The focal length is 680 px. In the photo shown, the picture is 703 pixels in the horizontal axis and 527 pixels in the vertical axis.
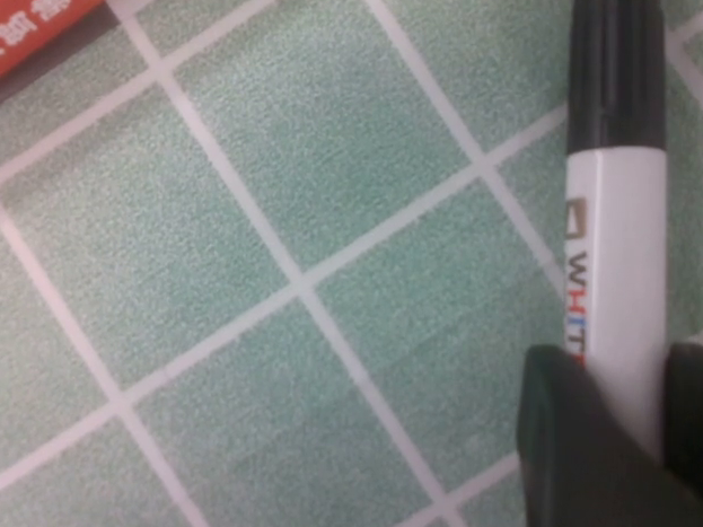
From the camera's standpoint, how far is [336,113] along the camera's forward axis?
0.423 feet

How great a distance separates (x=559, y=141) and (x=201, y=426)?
8.5 cm

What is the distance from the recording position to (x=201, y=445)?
12.7 cm

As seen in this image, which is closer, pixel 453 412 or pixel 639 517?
pixel 639 517

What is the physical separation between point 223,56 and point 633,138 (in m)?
0.074

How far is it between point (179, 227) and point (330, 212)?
2.9 cm

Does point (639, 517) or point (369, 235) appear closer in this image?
point (639, 517)

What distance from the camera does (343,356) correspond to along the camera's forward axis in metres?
0.126

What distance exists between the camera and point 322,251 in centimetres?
12.8

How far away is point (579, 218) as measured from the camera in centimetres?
11.4

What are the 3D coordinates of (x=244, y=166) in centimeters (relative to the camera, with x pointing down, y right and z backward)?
(-1.8, -2.0, -12.9)

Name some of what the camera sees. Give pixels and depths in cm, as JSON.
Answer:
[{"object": "pen", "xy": [615, 266], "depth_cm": 11.0}]

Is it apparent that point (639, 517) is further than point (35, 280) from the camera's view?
No

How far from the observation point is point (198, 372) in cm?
12.7

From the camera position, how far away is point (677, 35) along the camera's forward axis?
127 mm

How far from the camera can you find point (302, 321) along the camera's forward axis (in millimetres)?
127

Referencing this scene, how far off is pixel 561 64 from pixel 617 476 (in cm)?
8.1

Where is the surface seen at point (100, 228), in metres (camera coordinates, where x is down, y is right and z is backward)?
(-0.007, -0.047, -0.129)
